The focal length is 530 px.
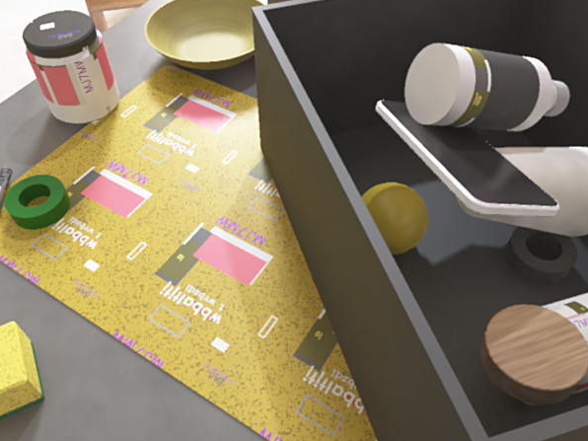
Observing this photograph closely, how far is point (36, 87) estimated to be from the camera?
68.1 centimetres

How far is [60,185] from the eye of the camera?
0.542m

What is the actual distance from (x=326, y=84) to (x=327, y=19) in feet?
0.243

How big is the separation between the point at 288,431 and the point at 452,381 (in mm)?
190

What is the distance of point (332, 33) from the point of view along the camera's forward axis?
513 mm

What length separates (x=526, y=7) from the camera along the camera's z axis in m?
0.563

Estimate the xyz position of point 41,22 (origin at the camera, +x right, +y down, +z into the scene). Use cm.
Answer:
(-28.0, -22.0, 58.1)

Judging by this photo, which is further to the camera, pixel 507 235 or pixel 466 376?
pixel 507 235

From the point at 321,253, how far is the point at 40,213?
287mm

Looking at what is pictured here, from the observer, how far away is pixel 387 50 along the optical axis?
0.549 m

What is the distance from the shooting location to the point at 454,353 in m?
0.445

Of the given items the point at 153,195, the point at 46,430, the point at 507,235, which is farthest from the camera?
the point at 153,195

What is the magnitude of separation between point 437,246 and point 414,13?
9.01 inches

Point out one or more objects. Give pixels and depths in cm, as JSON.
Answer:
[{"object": "ball", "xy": [397, 215], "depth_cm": 46.1}, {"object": "bottle", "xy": [480, 89], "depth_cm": 39.3}]

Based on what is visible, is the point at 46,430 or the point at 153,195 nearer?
the point at 46,430

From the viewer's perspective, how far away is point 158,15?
72.2 cm

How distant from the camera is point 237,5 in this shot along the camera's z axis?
0.753 meters

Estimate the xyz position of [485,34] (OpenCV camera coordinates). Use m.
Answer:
(0.204, -0.199, 0.573)
